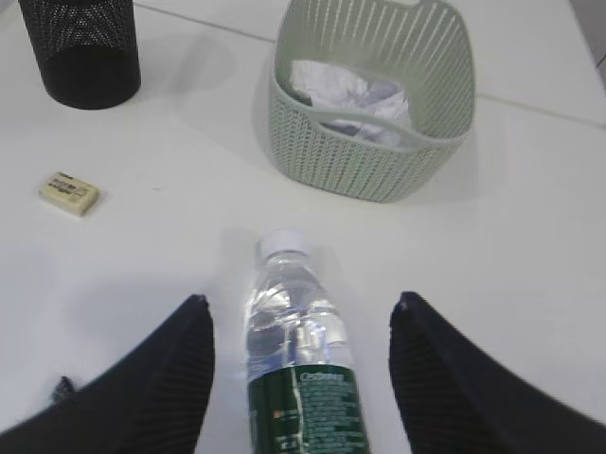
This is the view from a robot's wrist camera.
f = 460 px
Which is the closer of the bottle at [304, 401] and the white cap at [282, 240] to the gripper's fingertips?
The bottle
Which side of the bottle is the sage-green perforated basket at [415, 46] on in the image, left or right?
Right
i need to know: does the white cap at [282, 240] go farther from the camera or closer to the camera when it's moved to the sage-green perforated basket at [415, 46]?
Farther
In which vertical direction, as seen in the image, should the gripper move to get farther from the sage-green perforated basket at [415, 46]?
Down
